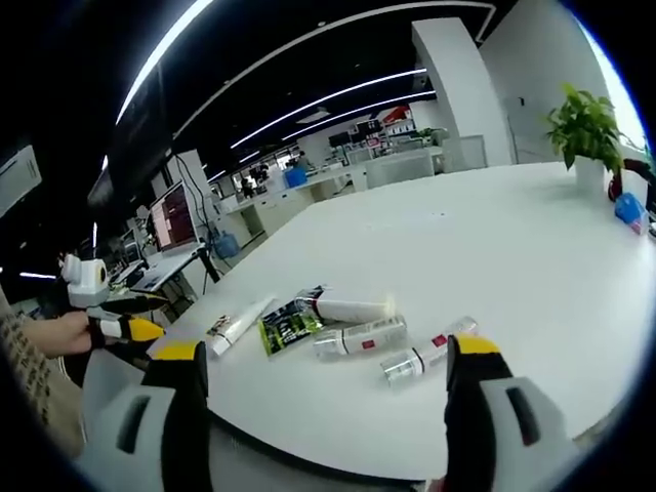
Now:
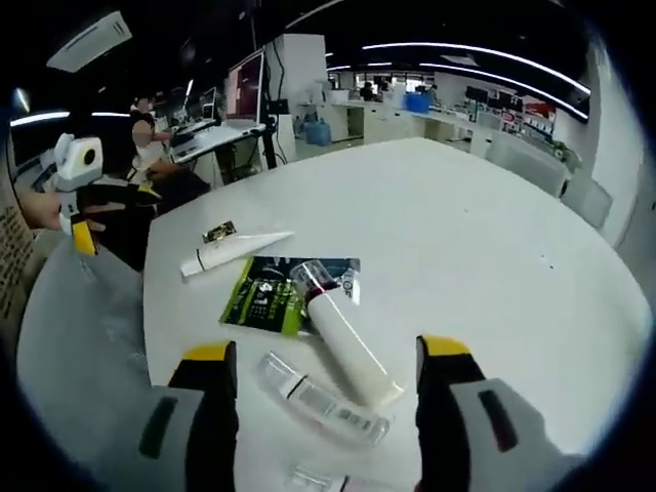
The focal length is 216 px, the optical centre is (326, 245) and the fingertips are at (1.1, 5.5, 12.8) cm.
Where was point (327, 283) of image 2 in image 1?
[319, 293]
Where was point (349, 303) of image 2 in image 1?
[335, 293]
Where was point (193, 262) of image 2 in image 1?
[220, 341]
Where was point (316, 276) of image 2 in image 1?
[310, 296]
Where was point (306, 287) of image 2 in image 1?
[308, 304]
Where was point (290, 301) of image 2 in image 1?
[304, 321]
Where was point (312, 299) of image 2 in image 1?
[316, 304]
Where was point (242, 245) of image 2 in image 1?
[246, 315]
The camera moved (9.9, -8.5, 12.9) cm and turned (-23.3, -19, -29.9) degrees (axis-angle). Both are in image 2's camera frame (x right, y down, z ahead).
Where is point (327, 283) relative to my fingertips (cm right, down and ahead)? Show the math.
Same point in image 1: (319, 293)
Lens distortion: small
With the camera's turn undone = (319, 293) rotated by (23.3, 19, 29.9) degrees = (389, 216)
Parallax in y = 216 - 283 = -67 px
Pixels from centre = 216 - 245 = -29 px
Depth = (focal length * move down - pixels from centre * move ahead) / parallax = (216 * (-8.5) - (-29) * 12.9) / (-67) = (-1836 - (-374.1)) / (-67) = -1461.9 / (-67) = 21.8 cm
Right of the camera = (x - centre x) * depth / focal length = (327 - 326) * 21.8 / 216 = 0.1 cm
Down from the camera = (y - centre y) * depth / focal length = (283 - 245) * 21.8 / 216 = 3.8 cm
Offset = (right, down, depth) - fingertips = (0.1, 3.8, 21.8) - (1.1, 5.5, 12.8) = (-1.0, -1.7, 9.0) cm
Between the fingers? no
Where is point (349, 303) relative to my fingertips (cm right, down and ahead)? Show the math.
Same point in image 1: (335, 293)
Lens distortion: small
With the camera's turn undone = (335, 293) rotated by (23.3, 19, 29.9) degrees = (404, 225)
Parallax in y = 225 - 303 = -78 px
Pixels from centre = 225 - 245 = -20 px
Depth = (focal length * move down - pixels from centre * move ahead) / parallax = (216 * (-8.5) - (-20) * 12.9) / (-78) = (-1836 - (-258)) / (-78) = -1578 / (-78) = 20.2 cm
Right of the camera ~ 2.2 cm
Down from the camera ~ 5.7 cm
Offset = (right, down, depth) - fingertips = (2.2, 5.7, 20.2) - (1.1, 5.5, 12.8) = (1.1, 0.2, 7.4) cm
Between the fingers? no
